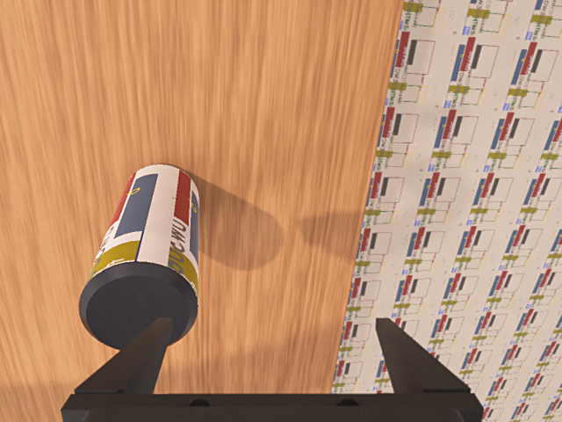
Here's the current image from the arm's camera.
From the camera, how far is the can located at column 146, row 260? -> About 7.0 in.
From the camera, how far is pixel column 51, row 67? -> About 9.8 in.
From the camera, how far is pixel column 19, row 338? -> About 13.1 in.
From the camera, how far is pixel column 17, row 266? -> About 12.0 in.
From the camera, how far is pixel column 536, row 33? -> About 46.9 in.
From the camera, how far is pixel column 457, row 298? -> About 64.1 in.
